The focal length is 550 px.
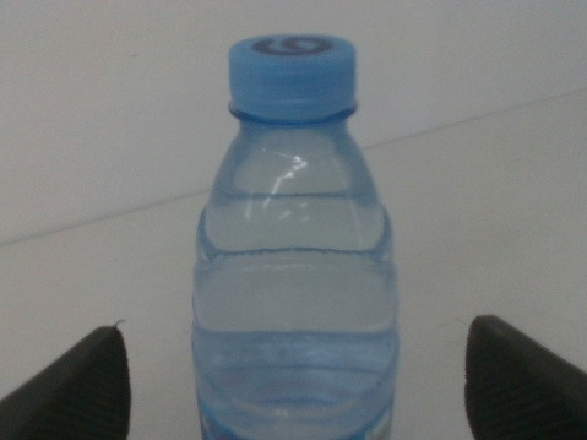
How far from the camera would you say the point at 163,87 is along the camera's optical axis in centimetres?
39.3

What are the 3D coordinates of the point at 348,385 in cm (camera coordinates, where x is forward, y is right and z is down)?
(26.2, 2.6, 7.8)

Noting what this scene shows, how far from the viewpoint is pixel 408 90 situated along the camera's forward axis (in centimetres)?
52.1

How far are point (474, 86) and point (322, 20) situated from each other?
0.20 metres

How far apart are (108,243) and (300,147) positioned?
19.0 cm

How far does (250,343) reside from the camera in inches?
11.30

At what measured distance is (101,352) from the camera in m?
0.10

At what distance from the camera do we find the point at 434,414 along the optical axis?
0.25 meters

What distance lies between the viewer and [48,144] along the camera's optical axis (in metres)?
0.37

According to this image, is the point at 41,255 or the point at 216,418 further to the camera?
the point at 41,255

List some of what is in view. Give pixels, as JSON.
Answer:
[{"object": "bottle", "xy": [295, 233]}]

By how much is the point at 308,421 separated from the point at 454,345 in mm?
90

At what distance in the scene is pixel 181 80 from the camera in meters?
0.40

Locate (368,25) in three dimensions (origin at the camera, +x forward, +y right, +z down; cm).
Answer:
(46.7, 6.2, -16.3)

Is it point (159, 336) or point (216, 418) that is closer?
point (216, 418)

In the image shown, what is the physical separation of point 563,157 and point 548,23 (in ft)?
0.57

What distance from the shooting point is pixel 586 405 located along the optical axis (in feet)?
0.27

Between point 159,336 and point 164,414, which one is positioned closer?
point 164,414
